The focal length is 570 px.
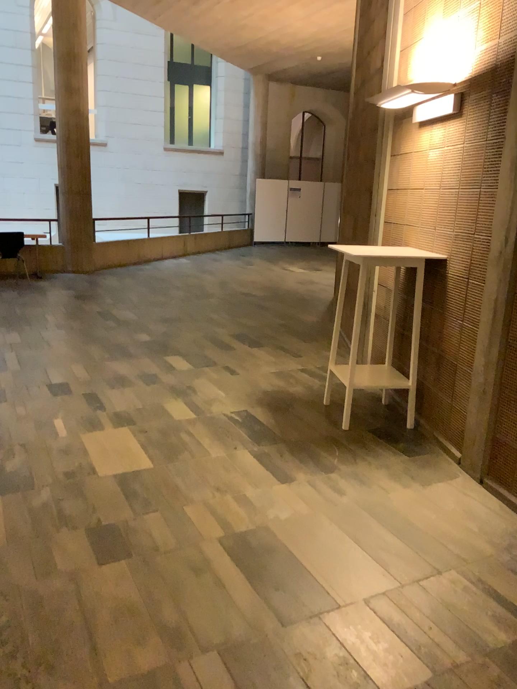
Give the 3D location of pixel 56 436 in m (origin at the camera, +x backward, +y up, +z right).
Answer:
(-3.52, -0.57, -1.25)

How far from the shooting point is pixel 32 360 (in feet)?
16.0

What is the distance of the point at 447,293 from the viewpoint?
354 centimetres

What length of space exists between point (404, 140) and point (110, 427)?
9.58ft

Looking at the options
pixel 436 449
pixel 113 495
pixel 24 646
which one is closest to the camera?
pixel 24 646

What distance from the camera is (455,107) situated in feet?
11.1

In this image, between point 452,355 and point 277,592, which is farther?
point 452,355

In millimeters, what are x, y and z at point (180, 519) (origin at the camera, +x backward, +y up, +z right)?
(-2693, -831, -372)

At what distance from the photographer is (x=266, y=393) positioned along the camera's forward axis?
4441mm

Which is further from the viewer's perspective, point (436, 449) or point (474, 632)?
point (436, 449)

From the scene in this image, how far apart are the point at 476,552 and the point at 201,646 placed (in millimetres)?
1308

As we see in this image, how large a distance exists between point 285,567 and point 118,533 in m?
0.76

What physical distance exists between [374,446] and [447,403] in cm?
52

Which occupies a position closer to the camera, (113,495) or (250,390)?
(113,495)

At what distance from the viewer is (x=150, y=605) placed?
6.98 ft

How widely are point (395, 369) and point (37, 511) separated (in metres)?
2.55

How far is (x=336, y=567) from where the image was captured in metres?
2.40

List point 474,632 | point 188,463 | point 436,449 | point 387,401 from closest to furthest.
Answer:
point 474,632 < point 188,463 < point 436,449 < point 387,401

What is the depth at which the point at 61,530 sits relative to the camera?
8.41 feet

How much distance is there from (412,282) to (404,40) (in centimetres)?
183

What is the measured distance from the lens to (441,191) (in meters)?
3.60

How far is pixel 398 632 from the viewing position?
2055mm

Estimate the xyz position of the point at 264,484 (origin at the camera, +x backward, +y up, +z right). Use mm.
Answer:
(-3064, -759, 23)
